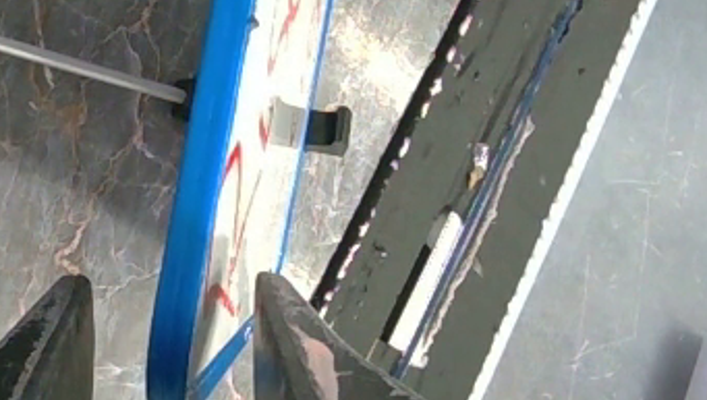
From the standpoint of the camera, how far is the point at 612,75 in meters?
0.518

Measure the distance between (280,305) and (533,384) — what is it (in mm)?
397

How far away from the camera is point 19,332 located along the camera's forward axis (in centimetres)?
10.6

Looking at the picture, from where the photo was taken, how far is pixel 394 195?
0.401m

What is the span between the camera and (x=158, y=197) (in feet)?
1.017

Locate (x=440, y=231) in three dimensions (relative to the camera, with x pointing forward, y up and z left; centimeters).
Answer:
(42.6, -1.4, -3.7)

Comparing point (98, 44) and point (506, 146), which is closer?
point (98, 44)

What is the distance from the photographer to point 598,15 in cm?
49.9

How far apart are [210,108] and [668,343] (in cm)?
54.0

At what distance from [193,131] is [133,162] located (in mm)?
192

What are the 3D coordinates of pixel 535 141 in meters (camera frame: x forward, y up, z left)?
(0.471, 0.029, -0.087)

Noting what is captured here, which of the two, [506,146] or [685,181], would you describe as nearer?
[506,146]

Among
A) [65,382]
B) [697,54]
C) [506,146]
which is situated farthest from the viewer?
[697,54]

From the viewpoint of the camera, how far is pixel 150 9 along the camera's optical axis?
0.974 ft

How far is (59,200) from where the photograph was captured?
0.919 feet

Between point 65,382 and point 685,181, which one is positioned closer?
point 65,382

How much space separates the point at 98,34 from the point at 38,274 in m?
0.081

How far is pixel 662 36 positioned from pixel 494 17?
0.158 m

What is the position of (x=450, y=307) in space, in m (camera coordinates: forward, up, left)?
(0.437, -0.050, -0.043)

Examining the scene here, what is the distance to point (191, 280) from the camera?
11.5cm

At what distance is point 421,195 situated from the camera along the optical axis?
41.5cm

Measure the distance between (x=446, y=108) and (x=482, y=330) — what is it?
113mm

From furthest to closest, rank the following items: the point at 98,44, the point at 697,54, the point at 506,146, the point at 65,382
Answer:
the point at 697,54
the point at 506,146
the point at 98,44
the point at 65,382
